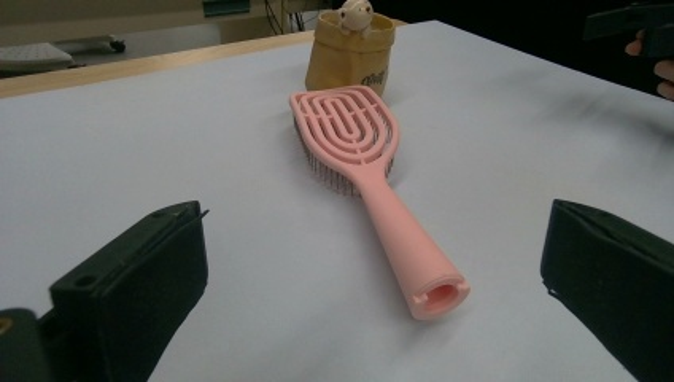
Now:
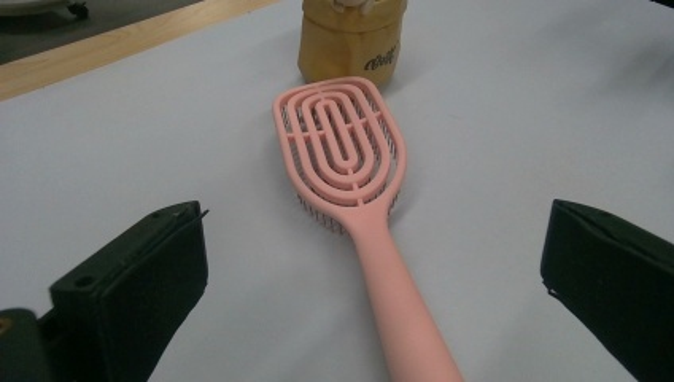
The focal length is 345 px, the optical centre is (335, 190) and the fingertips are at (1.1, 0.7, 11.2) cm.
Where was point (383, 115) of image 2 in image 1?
[380, 105]
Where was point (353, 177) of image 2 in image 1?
[357, 145]
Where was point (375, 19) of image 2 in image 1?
[372, 43]
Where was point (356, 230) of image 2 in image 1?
[360, 181]
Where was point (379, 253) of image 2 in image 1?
[381, 194]
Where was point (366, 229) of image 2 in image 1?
[369, 181]
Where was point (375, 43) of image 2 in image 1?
[371, 64]
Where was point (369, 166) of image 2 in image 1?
[369, 138]
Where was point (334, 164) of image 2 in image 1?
[341, 136]
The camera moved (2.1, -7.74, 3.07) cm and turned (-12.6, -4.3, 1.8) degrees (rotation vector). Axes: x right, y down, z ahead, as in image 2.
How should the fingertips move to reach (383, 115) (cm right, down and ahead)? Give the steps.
Same point in image 1: (380, 105)
Lens distortion: small
Corrected for the turn = (380, 105) rotated by (12.6, 4.3, -1.8) degrees = (408, 15)
Shift in y = 15 - 115 = -100 px
Pixels from centre = 15 - 190 = -175 px
Depth = (focal length * move down - pixels from centre * move ahead) / shift = (345 * (-7.74) - (-175) * 3.07) / (-100) = (-2670.3 - (-537.25)) / (-100) = -2133.05 / (-100) = 21.3 cm
Right of the camera = (x - centre x) * depth / focal length = (383 - 335) * 21.3 / 345 = 3.0 cm
Down from the camera = (y - centre y) * depth / focal length = (115 - 190) * 21.3 / 345 = -4.6 cm
Offset = (right, down, depth) - fingertips = (3.0, -4.6, 21.3) - (1.1, 0.7, 11.2) = (1.9, -5.3, 10.1) cm
Between the fingers? no
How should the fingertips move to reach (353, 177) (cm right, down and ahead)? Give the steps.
Same point in image 1: (357, 145)
Lens distortion: small
Corrected for the turn = (357, 145) rotated by (12.6, 4.3, -1.8) degrees = (382, 62)
Shift in y = 62 - 177 = -115 px
Pixels from centre = 62 - 190 = -128 px
Depth = (focal length * move down - pixels from centre * move ahead) / shift = (345 * (-7.74) - (-128) * 3.07) / (-115) = (-2670.3 - (-392.96)) / (-115) = -2277.34 / (-115) = 19.8 cm
Right of the camera = (x - centre x) * depth / focal length = (353 - 335) * 19.8 / 345 = 1.0 cm
Down from the camera = (y - centre y) * depth / focal length = (177 - 190) * 19.8 / 345 = -0.7 cm
Offset = (right, down, depth) - fingertips = (1.0, -0.7, 19.8) - (1.1, 0.7, 11.2) = (-0.1, -1.4, 8.6) cm
Between the fingers? no
